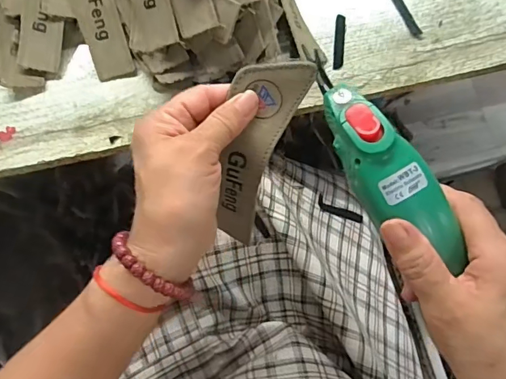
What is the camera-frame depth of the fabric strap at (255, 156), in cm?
30.1
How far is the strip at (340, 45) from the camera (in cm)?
42.6
